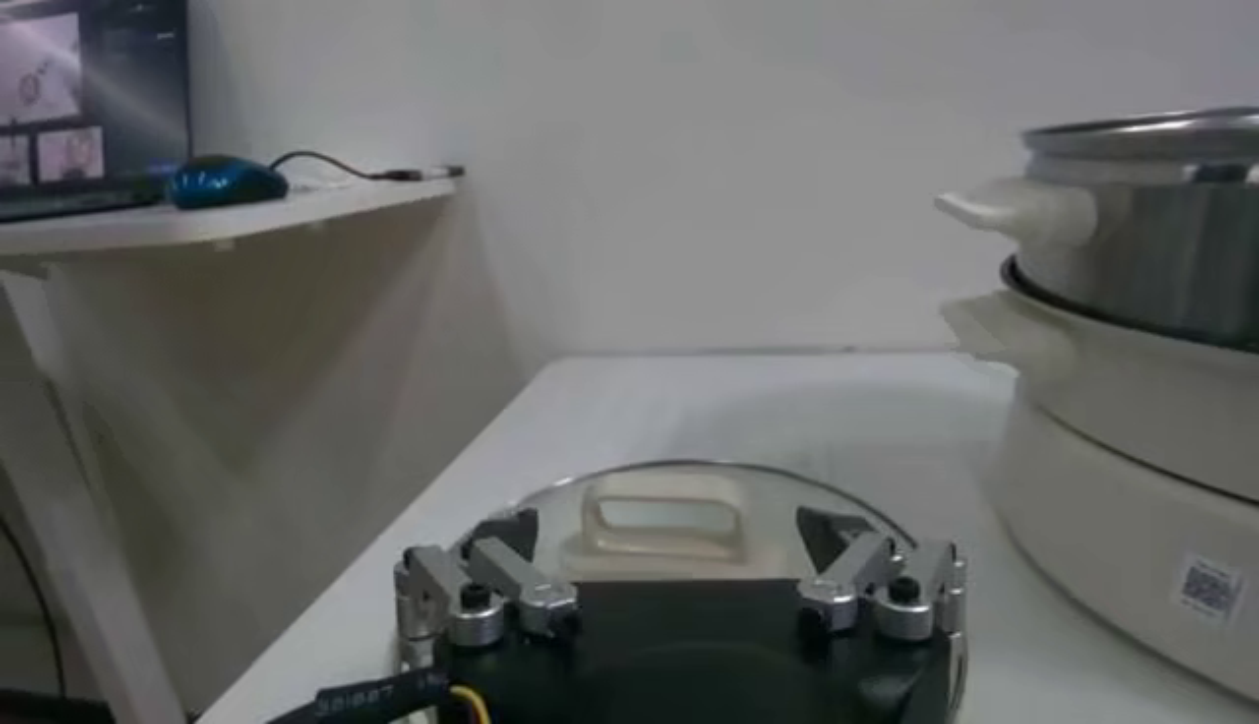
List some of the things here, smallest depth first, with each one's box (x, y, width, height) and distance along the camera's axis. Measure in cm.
- glass pot lid: [1023, 106, 236, 55], 21.3 cm
- stainless steel steamer pot: [936, 108, 323, 242], 24.2 cm
- white electric cooker: [936, 108, 323, 590], 25.8 cm
- glass pot lid: [460, 460, 455, 120], 33.3 cm
- blue computer mouse: [167, 155, 122, 56], 48.0 cm
- laptop: [0, 0, 191, 222], 74.1 cm

